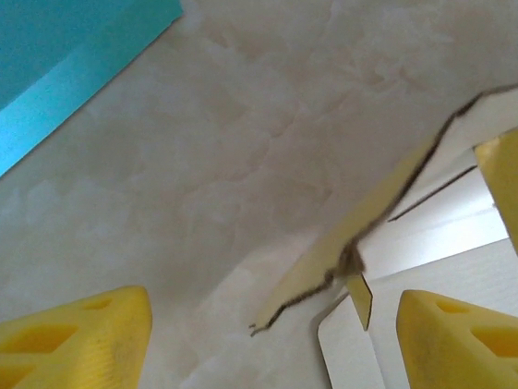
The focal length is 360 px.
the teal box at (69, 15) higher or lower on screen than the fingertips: higher
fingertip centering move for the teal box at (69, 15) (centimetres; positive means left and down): [+10.0, -6.5]
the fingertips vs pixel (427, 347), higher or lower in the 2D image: higher
